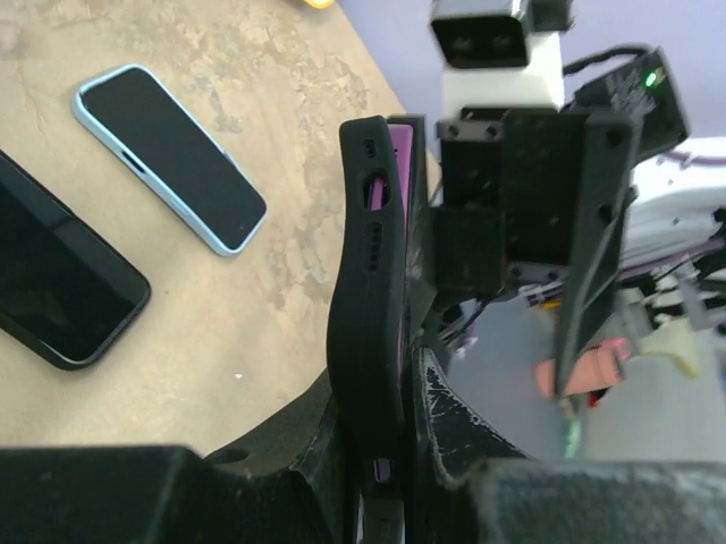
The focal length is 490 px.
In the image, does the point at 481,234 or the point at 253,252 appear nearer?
the point at 481,234

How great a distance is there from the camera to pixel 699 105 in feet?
2.093

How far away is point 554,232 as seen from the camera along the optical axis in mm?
242

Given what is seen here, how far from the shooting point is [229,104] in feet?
1.526

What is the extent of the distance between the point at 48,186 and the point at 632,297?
1.526 m

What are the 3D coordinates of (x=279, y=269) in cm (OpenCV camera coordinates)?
(-7.4, -0.2, 44.9)

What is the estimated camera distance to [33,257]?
291mm

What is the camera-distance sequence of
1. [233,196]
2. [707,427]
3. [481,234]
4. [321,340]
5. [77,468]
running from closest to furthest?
[77,468] < [481,234] < [233,196] < [321,340] < [707,427]

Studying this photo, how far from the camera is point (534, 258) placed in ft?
0.835

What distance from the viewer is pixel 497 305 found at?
2.567 feet

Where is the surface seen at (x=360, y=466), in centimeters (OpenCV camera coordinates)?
(0.0, 3.9, 9.7)

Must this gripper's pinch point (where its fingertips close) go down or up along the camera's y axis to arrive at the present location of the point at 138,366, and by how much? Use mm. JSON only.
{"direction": "down", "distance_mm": 34}

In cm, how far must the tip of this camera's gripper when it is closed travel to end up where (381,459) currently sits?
5.7

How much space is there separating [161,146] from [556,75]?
28.6 cm

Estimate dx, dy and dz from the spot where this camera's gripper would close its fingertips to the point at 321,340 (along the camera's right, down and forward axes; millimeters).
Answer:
(-45, 38, 314)

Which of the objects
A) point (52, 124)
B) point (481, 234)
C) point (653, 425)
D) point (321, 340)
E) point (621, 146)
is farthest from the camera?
point (653, 425)

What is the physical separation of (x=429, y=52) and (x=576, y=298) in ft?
2.059

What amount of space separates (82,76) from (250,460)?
38.1 centimetres

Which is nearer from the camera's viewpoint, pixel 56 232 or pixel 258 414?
pixel 56 232

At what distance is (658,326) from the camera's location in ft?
4.510

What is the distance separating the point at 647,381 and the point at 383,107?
2.576m

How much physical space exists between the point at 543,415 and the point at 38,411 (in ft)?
2.385

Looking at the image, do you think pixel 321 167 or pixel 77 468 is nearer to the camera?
pixel 77 468

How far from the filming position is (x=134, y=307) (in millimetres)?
326

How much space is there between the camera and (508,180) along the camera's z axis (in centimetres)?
23.7

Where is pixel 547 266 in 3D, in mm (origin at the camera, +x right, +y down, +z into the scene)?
(99, -3, 252)

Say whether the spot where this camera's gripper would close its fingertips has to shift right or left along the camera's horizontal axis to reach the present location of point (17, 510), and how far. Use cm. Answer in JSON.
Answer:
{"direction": "left", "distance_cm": 2.9}
